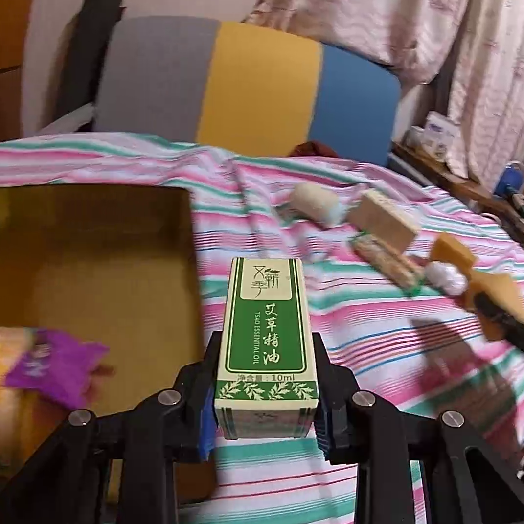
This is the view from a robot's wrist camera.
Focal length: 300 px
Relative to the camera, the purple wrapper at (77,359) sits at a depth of 14.8 centimeters.
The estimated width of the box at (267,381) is 3.0 centimeters.
